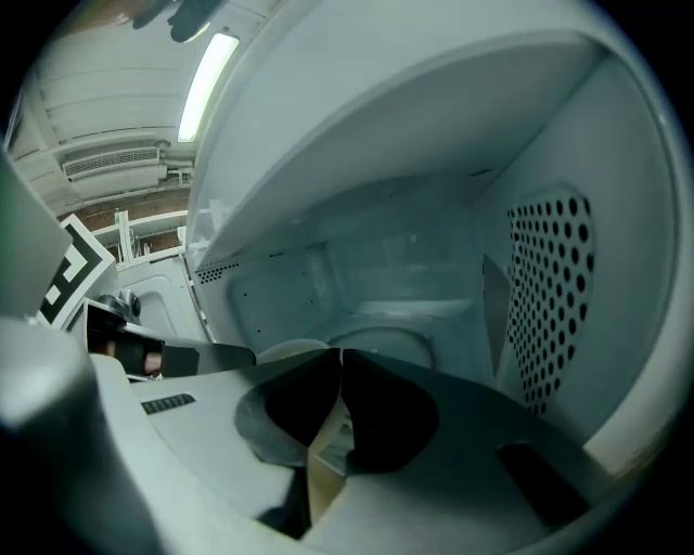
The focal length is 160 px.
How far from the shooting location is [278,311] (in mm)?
290

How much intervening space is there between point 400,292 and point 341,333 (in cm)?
14.3

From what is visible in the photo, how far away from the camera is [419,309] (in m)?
0.292

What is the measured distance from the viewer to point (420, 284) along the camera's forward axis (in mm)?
290

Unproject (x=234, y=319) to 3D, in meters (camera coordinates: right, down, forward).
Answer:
(-0.165, 0.072, 0.217)

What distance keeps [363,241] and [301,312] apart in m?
0.194

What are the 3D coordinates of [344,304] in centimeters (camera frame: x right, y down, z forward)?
(0.2, 7.9, 39.3)

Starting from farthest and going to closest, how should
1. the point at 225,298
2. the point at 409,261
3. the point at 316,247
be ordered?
the point at 316,247
the point at 409,261
the point at 225,298

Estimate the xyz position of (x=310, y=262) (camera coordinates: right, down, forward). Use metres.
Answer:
(-0.072, -0.020, 0.354)

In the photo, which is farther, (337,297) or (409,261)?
(337,297)

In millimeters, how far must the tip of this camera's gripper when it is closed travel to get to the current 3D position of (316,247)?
279

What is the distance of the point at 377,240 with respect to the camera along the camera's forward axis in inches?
12.13

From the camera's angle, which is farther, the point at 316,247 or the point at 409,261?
the point at 316,247

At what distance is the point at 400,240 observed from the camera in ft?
0.934

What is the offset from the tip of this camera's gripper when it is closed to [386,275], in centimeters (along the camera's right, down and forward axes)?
(9.4, -4.5, 21.7)

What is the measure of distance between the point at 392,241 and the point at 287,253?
19.7 cm

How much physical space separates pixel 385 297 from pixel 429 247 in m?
0.138

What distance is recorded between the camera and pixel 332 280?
15.05 inches

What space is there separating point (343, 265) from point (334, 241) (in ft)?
0.188

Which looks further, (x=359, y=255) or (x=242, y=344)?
(x=359, y=255)

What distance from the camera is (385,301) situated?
0.341 m

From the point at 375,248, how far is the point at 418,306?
0.458 ft

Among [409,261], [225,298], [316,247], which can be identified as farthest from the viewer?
[316,247]

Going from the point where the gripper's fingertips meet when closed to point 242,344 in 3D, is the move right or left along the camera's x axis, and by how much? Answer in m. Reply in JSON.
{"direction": "left", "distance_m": 0.151}

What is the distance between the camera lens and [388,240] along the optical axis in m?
0.297

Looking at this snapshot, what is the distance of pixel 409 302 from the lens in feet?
1.016
